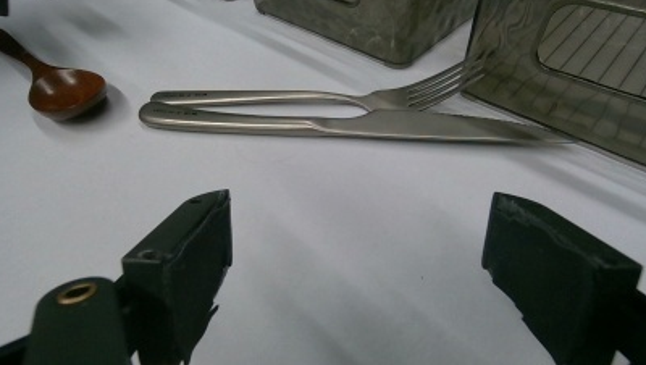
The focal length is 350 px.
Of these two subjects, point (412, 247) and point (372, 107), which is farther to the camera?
point (372, 107)

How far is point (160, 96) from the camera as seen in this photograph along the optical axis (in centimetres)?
21.9

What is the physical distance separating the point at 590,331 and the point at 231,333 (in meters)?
0.10

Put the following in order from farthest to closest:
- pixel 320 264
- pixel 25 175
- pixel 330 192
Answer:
1. pixel 25 175
2. pixel 330 192
3. pixel 320 264

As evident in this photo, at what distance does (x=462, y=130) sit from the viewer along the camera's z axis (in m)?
0.17

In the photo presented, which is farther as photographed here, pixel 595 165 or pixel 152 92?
pixel 152 92

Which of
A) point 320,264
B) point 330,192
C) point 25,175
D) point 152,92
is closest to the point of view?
point 320,264

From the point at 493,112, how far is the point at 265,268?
14.3 centimetres

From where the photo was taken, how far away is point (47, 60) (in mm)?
269

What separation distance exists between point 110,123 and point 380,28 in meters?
0.17

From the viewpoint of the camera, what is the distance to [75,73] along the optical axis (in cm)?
22.2

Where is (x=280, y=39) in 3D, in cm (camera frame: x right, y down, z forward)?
(-3.1, -10.4, 25.6)

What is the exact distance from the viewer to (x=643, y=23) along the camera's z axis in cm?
23.1

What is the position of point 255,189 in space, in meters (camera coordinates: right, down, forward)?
(-0.032, 0.003, 0.166)

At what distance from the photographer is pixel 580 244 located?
0.07m

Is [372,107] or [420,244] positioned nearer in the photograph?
[420,244]

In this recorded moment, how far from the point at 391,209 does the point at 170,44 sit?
0.724 feet

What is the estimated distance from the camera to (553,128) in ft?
0.57

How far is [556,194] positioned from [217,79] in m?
0.20

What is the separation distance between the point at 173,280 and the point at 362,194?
106 mm

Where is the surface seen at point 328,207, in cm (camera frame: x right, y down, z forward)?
(0.3, 1.1, 15.5)

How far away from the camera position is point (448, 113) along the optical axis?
0.622 feet

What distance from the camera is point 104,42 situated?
0.916 feet
